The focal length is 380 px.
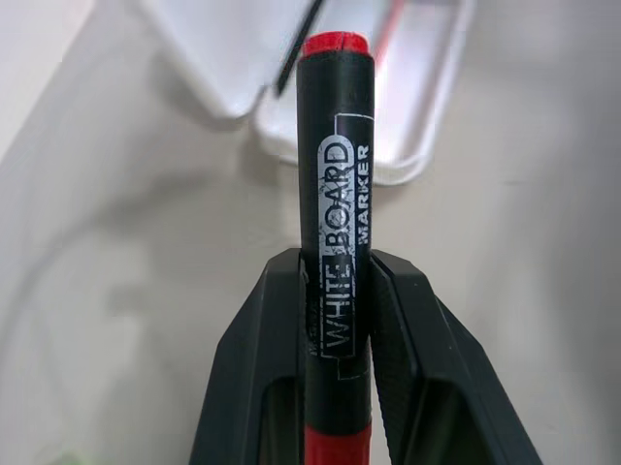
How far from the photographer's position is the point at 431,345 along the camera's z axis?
0.06 metres

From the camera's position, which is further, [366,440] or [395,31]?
[395,31]

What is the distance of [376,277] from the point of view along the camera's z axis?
0.281 feet

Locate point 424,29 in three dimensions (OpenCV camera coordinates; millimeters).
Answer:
(70, -126, 232)

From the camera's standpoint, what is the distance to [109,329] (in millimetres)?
210

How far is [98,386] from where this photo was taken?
0.20 metres

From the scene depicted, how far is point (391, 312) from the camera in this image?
0.239ft

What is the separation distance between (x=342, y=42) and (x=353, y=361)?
73mm

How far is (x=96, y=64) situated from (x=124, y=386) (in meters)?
0.24

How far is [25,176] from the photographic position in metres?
0.27

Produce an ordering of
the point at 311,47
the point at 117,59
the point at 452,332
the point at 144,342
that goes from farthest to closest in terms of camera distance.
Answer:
the point at 117,59 → the point at 144,342 → the point at 311,47 → the point at 452,332

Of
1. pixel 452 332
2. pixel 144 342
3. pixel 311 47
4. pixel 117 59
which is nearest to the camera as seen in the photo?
pixel 452 332

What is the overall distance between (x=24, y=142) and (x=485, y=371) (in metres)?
0.34

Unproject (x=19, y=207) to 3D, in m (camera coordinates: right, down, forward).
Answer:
(-0.197, -0.018, 0.257)

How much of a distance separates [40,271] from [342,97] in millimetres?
234

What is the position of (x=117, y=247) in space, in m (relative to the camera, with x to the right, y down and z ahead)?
(-0.115, 0.008, 0.227)

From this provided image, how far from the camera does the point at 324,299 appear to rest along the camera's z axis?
8.8 centimetres

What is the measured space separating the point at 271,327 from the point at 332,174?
0.124 ft

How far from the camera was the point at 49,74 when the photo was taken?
304 mm

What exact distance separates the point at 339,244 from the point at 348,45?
0.147 feet

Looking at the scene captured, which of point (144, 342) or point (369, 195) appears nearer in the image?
point (369, 195)

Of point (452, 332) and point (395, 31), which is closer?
point (452, 332)

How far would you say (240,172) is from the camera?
0.23m
